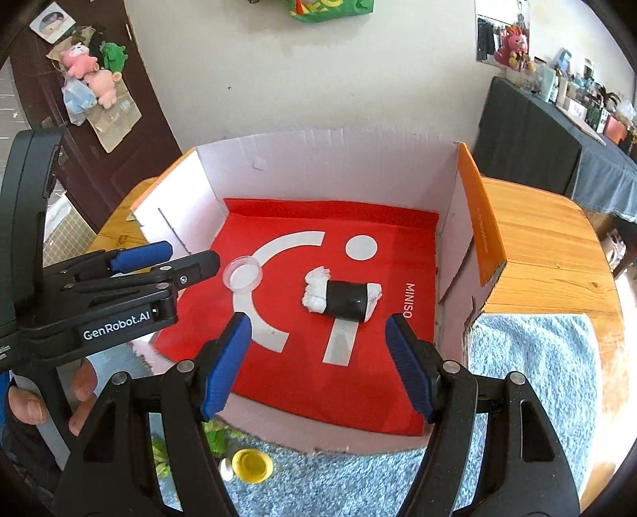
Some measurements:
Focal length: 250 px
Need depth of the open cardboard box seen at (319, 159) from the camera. Estimated at 22.6cm.
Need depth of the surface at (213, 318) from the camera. Estimated at 22.1cm.
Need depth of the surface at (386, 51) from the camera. Estimated at 76.8cm.
